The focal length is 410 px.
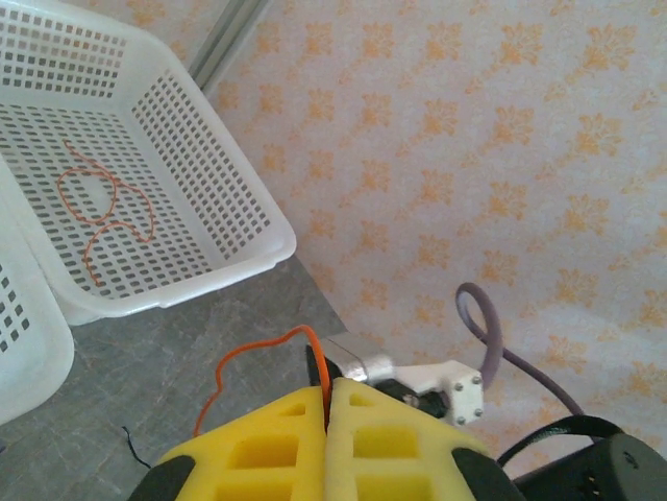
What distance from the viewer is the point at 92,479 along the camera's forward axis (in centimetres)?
31.0

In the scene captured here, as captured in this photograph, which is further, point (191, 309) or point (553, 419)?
point (553, 419)

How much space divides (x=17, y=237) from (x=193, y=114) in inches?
11.69

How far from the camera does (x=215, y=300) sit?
1.598ft

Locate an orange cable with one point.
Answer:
(321, 361)

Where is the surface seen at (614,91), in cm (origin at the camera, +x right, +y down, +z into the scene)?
(32.4, -18.1, 46.0)

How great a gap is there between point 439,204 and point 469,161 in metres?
0.07

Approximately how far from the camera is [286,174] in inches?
27.50

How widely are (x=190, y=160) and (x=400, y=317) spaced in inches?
15.43

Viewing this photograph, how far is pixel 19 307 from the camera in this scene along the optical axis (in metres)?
0.26

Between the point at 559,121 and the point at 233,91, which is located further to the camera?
the point at 233,91

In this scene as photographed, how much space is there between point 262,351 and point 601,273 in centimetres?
43.2

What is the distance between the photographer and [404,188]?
1.986ft

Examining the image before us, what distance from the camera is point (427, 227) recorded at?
0.60m

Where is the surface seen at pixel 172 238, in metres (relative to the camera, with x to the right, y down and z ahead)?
(-0.185, -0.015, 0.485)

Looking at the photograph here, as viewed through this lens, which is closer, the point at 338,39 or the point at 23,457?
the point at 23,457

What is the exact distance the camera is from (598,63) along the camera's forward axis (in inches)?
18.15

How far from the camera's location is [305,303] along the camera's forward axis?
595 millimetres
